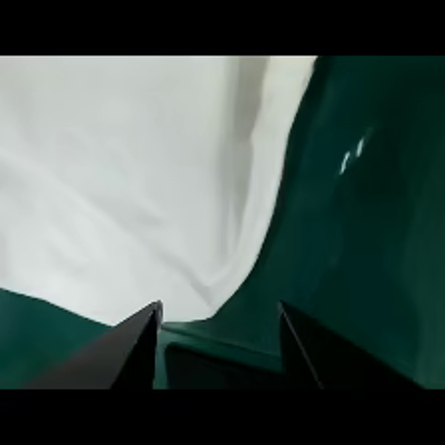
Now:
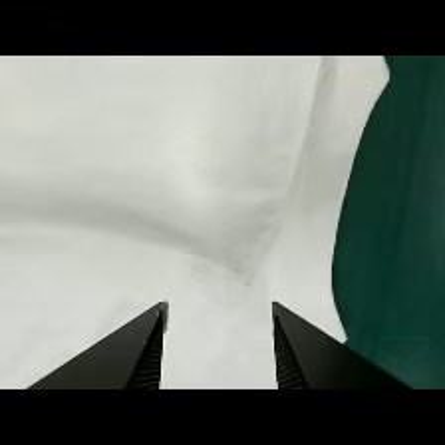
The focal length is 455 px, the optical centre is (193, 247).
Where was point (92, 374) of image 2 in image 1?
on the gripper
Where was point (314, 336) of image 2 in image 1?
on the gripper
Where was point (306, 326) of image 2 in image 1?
on the gripper
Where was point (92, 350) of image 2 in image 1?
on the gripper
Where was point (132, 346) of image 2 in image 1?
on the gripper
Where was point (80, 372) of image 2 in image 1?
on the gripper
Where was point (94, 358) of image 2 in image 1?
on the gripper
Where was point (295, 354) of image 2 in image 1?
on the gripper
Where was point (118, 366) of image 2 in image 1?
on the gripper
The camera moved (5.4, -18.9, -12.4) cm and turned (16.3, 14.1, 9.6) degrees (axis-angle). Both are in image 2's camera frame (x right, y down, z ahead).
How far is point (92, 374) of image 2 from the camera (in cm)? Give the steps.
In image 1: it moves with the camera, so can't triangulate
Depth ~ 11.0 cm
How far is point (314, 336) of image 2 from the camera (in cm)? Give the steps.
In image 1: it moves with the camera, so can't triangulate
Depth ~ 13.3 cm
